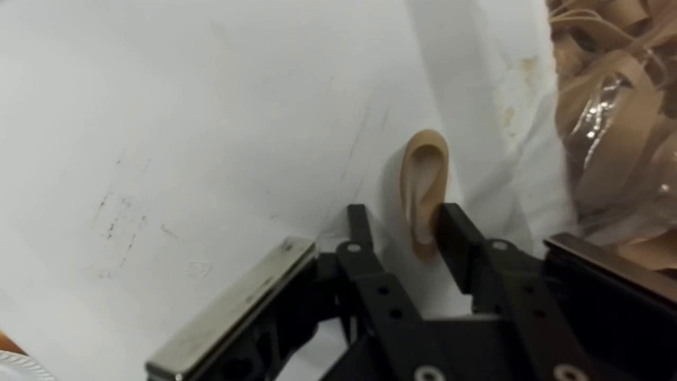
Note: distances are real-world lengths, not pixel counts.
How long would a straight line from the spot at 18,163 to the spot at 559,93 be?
Approx. 209 mm.

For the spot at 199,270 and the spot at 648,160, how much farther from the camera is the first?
Approx. 45 mm.

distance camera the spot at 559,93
Approx. 141 mm.

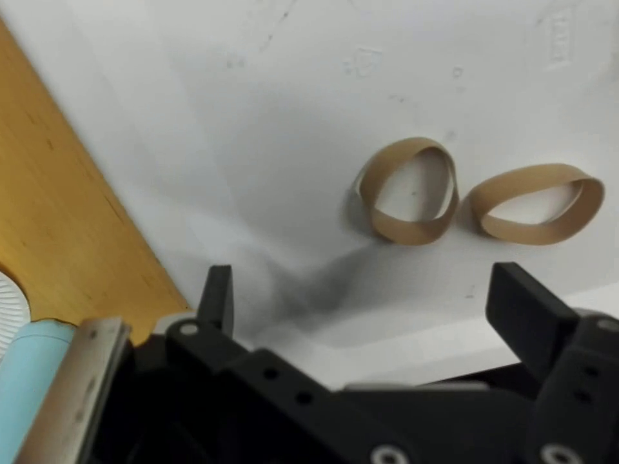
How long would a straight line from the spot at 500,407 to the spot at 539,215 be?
Approx. 143 mm.

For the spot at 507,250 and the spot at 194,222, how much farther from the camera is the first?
Approx. 30 mm.

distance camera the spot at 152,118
Approx. 164 mm.

